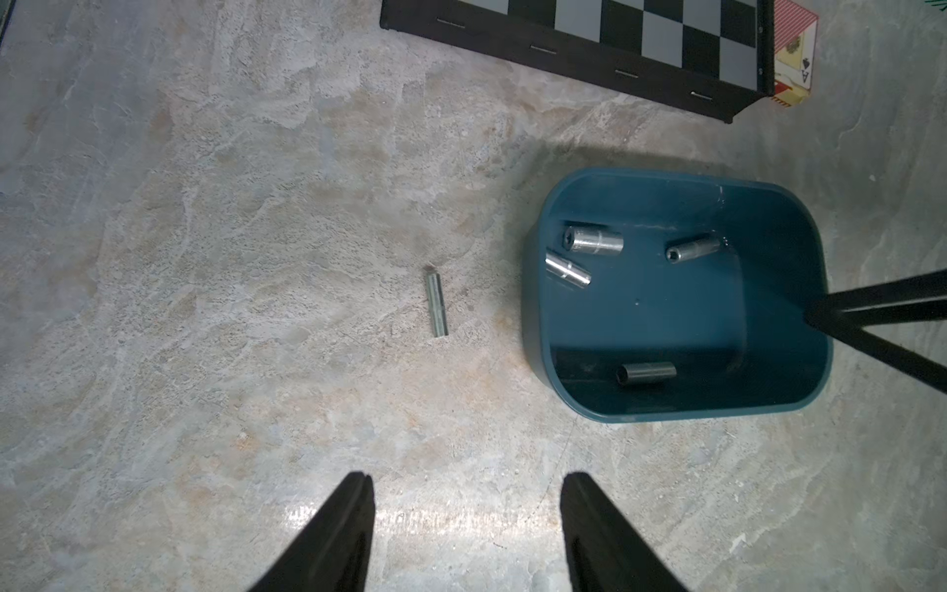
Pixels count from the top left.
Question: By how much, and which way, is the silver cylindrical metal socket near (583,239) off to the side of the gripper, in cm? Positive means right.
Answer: +9.7

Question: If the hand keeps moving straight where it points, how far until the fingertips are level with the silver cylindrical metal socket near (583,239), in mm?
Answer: 206

